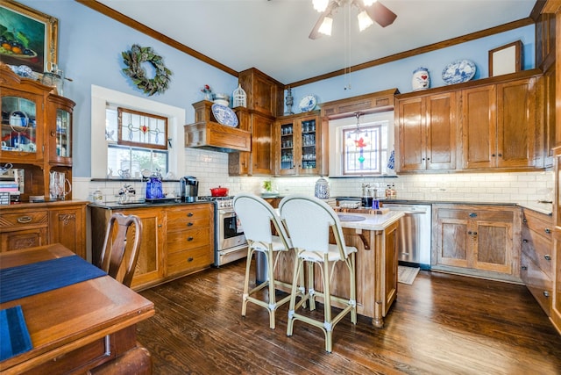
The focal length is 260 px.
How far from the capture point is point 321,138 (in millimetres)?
4668

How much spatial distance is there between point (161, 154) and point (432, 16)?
4.02 m

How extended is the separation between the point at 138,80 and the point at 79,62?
627 millimetres

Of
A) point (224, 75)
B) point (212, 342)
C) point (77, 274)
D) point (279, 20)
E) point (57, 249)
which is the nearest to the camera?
point (77, 274)

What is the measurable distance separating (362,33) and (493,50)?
5.65 feet

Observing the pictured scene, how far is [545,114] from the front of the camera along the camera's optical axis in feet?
9.73

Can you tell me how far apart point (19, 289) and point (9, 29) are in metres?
2.94

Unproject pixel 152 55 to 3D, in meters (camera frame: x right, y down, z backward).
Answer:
(-1.71, -1.76, -3.49)

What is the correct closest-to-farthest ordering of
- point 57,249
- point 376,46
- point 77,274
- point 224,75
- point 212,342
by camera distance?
point 77,274 → point 57,249 → point 212,342 → point 376,46 → point 224,75

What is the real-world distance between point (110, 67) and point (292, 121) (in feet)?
9.65

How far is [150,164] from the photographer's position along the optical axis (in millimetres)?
3711

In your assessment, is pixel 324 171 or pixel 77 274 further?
pixel 324 171

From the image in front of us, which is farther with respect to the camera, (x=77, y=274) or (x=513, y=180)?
(x=513, y=180)

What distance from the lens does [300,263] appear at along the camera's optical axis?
6.84 ft

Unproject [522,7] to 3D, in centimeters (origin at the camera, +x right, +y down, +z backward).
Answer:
(284, -211, -305)

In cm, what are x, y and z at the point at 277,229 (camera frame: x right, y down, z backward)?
(-2, 33, -206)

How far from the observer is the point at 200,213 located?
3.49 m

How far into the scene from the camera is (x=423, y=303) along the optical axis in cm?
252

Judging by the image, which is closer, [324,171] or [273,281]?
[273,281]

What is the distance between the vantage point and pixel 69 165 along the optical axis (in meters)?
2.70

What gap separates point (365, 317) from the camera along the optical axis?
2225mm

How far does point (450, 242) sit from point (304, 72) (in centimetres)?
362

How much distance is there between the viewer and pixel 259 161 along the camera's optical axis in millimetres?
4836
